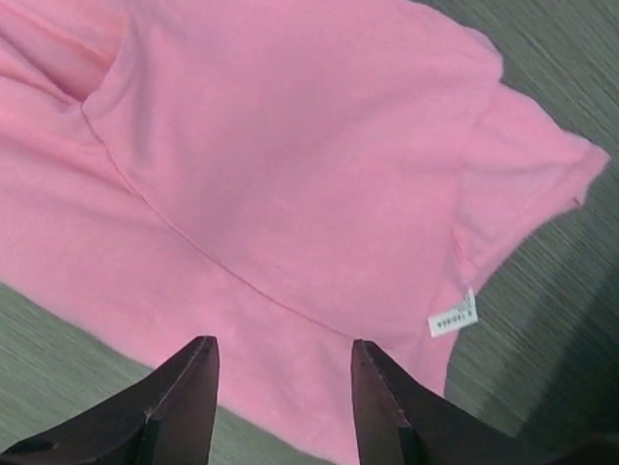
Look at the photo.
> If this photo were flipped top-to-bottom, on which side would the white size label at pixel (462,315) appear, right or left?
right
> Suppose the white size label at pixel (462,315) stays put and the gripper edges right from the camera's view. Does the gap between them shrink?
yes
